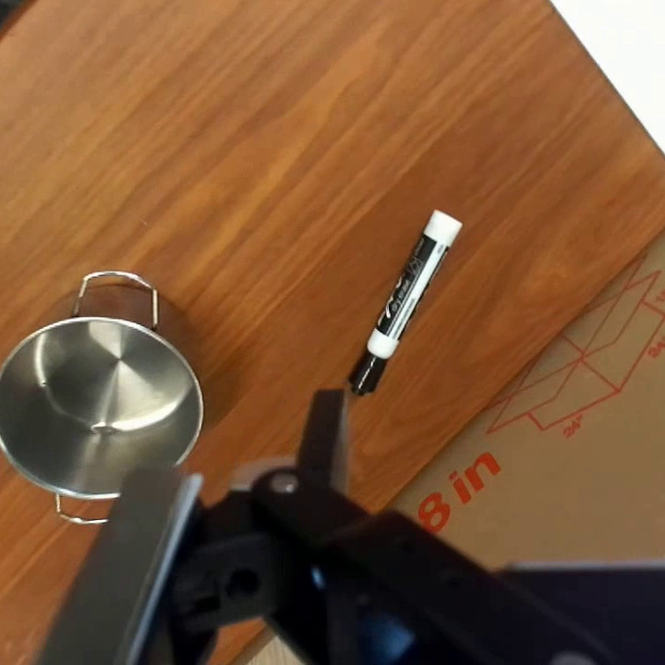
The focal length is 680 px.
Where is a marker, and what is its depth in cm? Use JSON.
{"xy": [405, 294], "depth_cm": 40.0}
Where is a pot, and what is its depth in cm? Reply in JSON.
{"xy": [93, 406], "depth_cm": 38.4}
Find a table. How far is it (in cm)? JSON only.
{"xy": [240, 175], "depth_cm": 36.5}
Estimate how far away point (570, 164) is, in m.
0.404
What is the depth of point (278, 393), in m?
0.413
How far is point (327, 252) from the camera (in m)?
0.390
